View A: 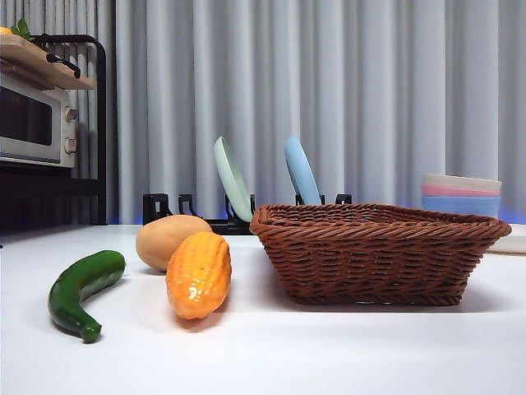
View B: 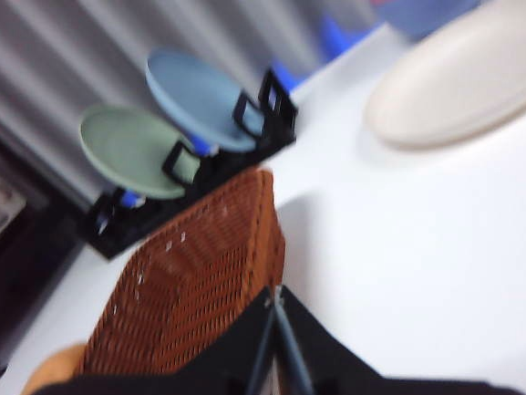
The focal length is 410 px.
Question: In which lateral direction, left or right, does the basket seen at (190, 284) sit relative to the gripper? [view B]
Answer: left

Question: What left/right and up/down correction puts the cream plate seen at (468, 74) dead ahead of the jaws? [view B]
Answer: 193 mm right, then 56 mm up

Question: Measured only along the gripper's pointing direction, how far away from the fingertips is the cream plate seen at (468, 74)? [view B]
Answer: 330 mm

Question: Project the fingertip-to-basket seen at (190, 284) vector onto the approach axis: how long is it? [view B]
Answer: 289 mm

